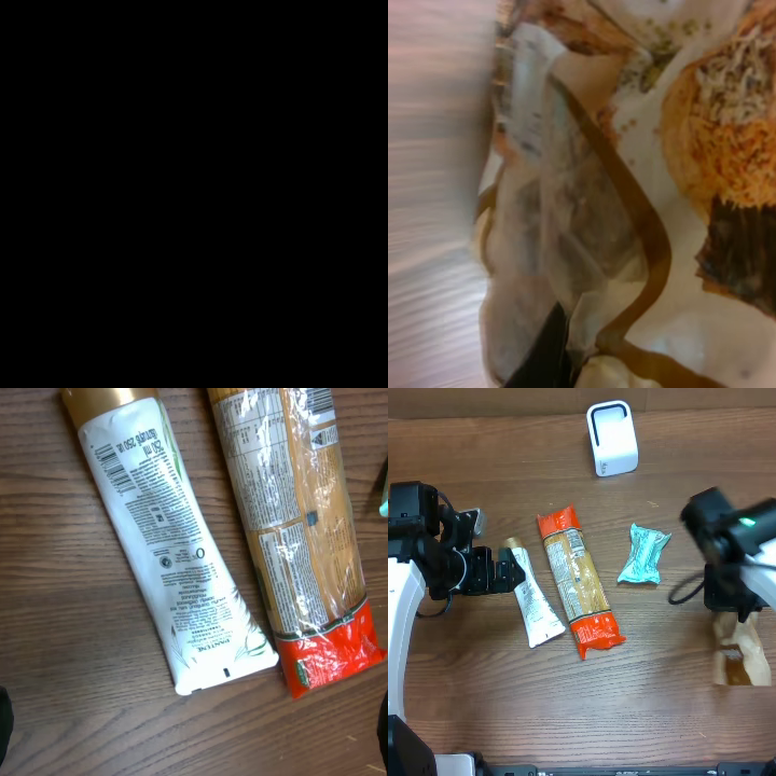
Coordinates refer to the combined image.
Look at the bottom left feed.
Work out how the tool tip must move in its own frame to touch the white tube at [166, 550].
13mm to the left, 0mm up, 119mm forward
